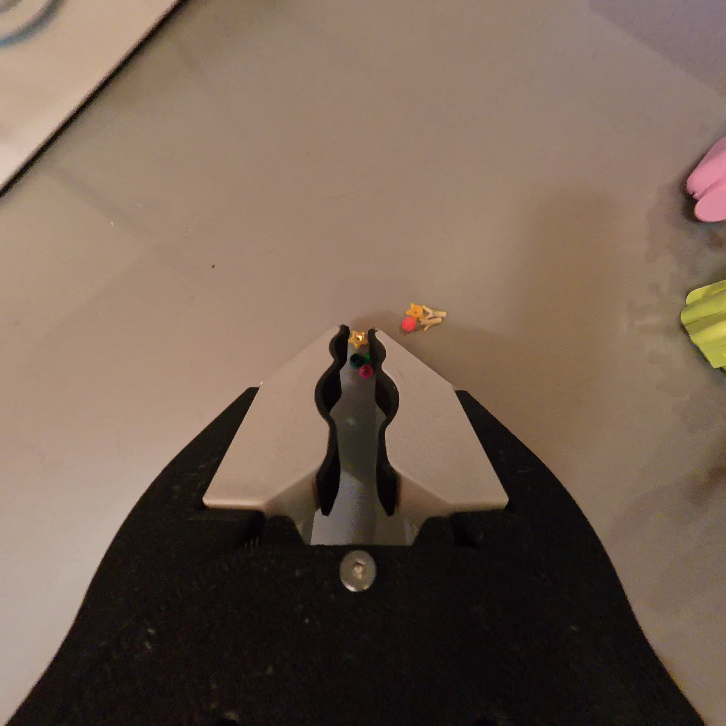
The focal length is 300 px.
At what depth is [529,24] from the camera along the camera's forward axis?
181 mm

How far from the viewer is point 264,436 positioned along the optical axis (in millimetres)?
79

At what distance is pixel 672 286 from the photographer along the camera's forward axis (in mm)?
173

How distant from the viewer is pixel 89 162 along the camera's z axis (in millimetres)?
161

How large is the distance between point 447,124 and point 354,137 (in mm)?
54

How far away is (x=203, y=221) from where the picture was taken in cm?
16.2

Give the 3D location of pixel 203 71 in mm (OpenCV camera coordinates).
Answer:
(-88, -161, 169)

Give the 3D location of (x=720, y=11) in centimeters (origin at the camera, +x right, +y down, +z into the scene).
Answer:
(22.1, -21.7, 18.8)

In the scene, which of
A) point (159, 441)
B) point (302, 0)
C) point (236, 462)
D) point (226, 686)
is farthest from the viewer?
point (302, 0)

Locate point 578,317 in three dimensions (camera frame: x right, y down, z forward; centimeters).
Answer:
(11.9, -2.5, 16.9)

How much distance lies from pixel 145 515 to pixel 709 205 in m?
0.261

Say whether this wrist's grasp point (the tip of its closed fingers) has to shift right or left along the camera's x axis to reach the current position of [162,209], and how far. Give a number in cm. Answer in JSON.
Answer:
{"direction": "left", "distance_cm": 10.6}

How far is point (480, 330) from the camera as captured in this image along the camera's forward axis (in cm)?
16.6

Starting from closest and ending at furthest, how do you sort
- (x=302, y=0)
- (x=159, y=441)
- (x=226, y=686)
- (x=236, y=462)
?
(x=226, y=686) → (x=236, y=462) → (x=159, y=441) → (x=302, y=0)

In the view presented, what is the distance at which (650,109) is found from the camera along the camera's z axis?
0.181 metres

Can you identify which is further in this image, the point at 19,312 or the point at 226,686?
the point at 19,312

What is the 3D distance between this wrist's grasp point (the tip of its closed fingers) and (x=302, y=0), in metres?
0.198

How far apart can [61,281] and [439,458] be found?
0.202 m

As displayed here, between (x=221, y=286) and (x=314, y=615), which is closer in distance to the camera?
(x=314, y=615)

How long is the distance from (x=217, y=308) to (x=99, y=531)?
0.399ft

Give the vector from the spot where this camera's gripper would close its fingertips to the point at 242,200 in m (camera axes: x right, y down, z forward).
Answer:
(-0.065, -0.073, 0.012)

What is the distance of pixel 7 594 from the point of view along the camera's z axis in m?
0.142

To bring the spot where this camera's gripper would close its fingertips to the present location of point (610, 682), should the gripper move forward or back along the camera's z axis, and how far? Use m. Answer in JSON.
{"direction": "back", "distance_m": 0.113}

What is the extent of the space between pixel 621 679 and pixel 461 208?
0.604ft

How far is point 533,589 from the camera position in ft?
0.158

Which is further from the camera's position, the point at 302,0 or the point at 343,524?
the point at 302,0

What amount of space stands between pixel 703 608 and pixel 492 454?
197 millimetres
